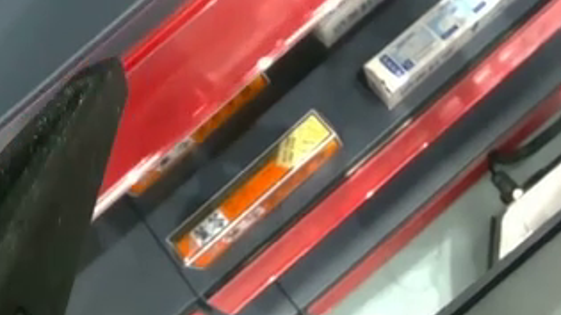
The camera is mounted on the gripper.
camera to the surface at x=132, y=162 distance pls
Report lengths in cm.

Estimated at 21.2 cm.

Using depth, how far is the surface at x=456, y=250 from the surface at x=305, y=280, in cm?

Best guess: 28.8 cm.

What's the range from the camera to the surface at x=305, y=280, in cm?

The surface at x=305, y=280 sits about 96.1 cm away.

